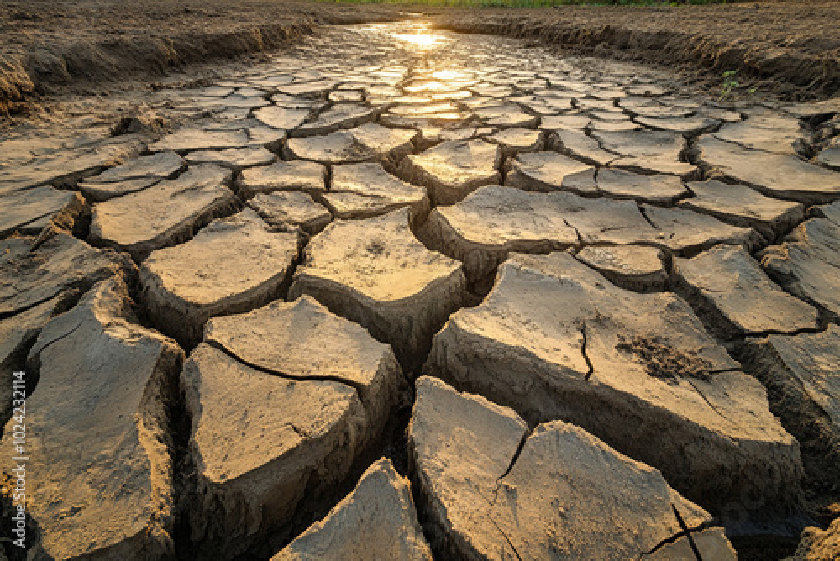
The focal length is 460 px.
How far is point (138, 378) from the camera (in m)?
0.419
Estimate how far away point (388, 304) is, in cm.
47.7
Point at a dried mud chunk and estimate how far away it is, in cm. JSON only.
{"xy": [612, 378], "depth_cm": 42.4}
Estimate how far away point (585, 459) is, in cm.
38.5
